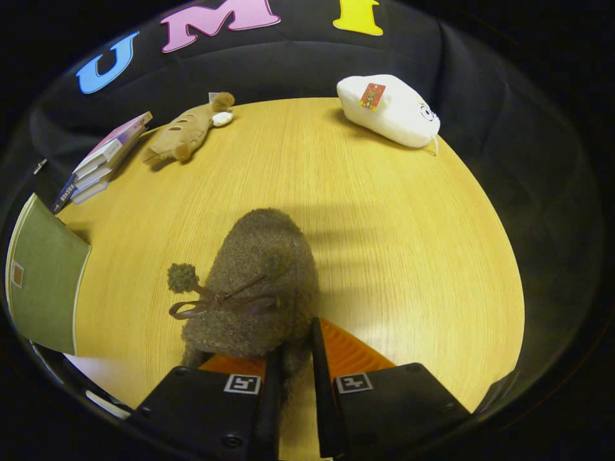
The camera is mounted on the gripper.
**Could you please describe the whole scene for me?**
A gripper with black and orange fingers is at a dark brown, fuzzy plush object with a thin bow on a light wooden table. Further back are a tan plush toy, a white plush toy with a red tag, some books and a green object at the left edge. Behind the table is a black backdrop with large colourful letters on it.

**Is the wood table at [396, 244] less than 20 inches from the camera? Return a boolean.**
True

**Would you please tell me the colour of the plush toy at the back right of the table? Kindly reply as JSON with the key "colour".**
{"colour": "white"}

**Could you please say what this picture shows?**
It shows a robotic gripper at a fuzzy brown plush object on a wooden table, with other soft toys and books around it.

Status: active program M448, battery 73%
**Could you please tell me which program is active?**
Program M448.

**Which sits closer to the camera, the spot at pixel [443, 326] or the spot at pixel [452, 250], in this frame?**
The spot at pixel [443, 326]

